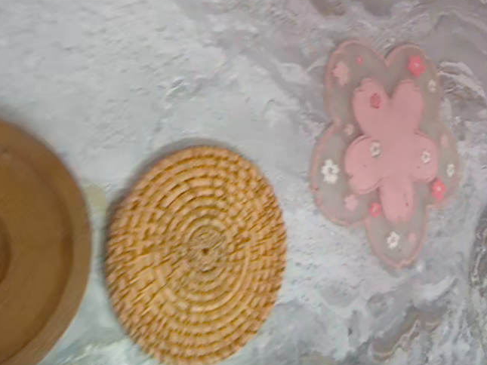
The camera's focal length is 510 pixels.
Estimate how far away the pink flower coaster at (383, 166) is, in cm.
35.4
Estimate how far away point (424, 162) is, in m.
0.388
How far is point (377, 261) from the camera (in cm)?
35.6
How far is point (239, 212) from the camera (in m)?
0.286
